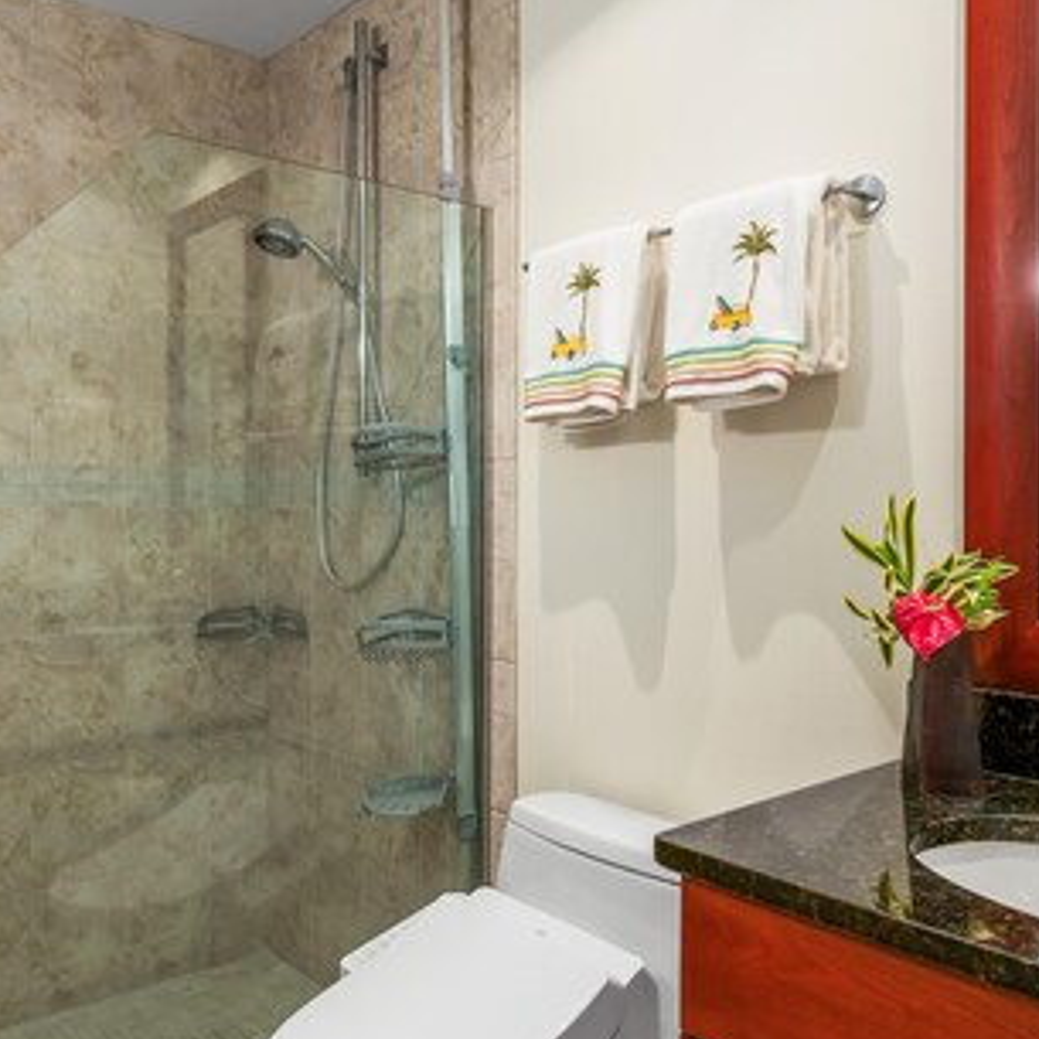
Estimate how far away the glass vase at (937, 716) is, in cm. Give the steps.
Endpoints: (955, 637), (961, 797)
Actual span ≈ 18.2 cm
Apparent span = √((961 - 955)² + (797 - 637)²) = 160 px
Focal length ≈ 1050 px
Depth = focal length · actual span / apparent span = 1050 · 18.2 / 160 = 119.4 cm
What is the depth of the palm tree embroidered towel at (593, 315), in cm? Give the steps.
Endpoints: (593, 231), (591, 426)
Actual span ≈ 31.2 cm
Apparent span = √((593 - 591)² + (426 - 231)²) = 195 px
Depth = focal length · actual span / apparent span = 1050 · 31.2 / 195 = 168.0 cm
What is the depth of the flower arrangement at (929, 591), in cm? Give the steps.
Endpoints: (880, 658), (1017, 567)
Actual span ≈ 18.9 cm
Apparent span = √((1017 - 880)² + (658 - 567)²) = 164 px
Depth = focal length · actual span / apparent span = 1050 · 18.9 / 164 = 121.0 cm
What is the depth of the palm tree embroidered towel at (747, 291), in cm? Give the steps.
Endpoints: (761, 183), (761, 402)
Actual span ≈ 29.9 cm
Apparent span = 402 - 183 = 219 px
Depth = focal length · actual span / apparent span = 1050 · 29.9 / 219 = 143.4 cm
